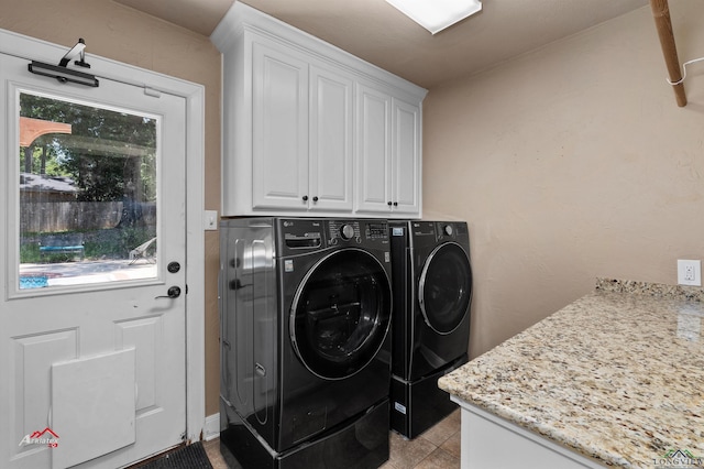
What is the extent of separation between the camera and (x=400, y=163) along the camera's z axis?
8.20 feet

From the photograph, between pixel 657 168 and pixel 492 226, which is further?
pixel 492 226

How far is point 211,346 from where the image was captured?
1.97 metres

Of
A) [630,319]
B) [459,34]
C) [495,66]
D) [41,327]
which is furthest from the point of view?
[495,66]

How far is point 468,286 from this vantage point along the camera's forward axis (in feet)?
7.52

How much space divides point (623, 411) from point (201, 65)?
2302 mm

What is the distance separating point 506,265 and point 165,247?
213 cm

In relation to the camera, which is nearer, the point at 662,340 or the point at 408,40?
the point at 662,340

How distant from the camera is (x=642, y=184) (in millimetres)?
1713

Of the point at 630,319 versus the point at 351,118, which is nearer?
the point at 630,319

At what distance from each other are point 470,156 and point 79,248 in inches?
95.4

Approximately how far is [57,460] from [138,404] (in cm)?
34

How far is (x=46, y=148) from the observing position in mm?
1501

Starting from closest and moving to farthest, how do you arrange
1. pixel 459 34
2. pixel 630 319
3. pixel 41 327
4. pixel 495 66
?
pixel 630 319
pixel 41 327
pixel 459 34
pixel 495 66

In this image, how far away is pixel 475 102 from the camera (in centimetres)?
238

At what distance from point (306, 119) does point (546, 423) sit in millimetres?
1764

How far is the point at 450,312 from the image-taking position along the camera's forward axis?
2.16 m

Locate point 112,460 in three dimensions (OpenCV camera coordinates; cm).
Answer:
(-121, 114, 165)

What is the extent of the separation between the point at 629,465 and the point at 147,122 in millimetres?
2199

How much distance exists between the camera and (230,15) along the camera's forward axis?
1.67 m

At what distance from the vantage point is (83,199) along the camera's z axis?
159cm

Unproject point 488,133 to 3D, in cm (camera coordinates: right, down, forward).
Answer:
(96, -71, 231)

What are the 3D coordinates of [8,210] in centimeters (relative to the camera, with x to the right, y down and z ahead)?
(-148, -10, 141)
